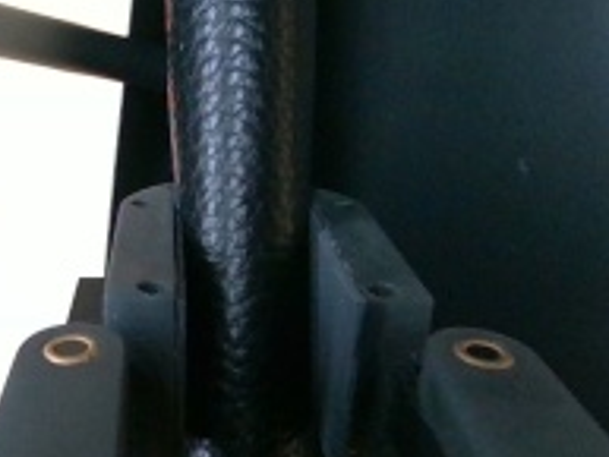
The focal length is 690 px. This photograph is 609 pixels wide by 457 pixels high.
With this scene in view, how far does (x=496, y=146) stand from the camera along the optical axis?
6.35 inches

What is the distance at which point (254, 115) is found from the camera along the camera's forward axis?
94 mm

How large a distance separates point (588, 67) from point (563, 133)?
0.55 inches

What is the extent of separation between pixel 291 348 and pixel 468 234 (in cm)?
8.1

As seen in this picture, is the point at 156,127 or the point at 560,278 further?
the point at 156,127

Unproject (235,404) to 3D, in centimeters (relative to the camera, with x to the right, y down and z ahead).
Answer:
(-1.0, 2.4, 9.2)

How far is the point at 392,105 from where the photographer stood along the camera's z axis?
6.84 inches

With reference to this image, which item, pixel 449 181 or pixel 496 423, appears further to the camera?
pixel 449 181

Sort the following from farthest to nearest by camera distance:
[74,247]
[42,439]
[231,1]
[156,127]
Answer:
[74,247] → [156,127] → [231,1] → [42,439]

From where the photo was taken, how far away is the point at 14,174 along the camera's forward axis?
26.2 cm

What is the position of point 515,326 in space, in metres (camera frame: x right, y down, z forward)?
(0.045, 0.021, 0.161)

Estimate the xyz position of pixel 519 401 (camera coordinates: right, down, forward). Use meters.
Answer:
(0.020, 0.016, 0.070)

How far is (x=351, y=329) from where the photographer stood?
0.268 ft

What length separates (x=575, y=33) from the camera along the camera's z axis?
15.2 centimetres

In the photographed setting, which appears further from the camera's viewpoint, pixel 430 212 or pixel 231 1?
pixel 430 212

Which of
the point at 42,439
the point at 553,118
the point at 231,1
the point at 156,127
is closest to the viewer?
the point at 42,439

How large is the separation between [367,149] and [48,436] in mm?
131

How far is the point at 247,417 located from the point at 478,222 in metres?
0.09

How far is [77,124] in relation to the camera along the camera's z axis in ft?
0.79

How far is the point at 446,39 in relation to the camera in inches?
6.54

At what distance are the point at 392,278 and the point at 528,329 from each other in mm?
85

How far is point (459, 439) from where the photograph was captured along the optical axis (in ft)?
0.22

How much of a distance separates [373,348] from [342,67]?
0.11 meters
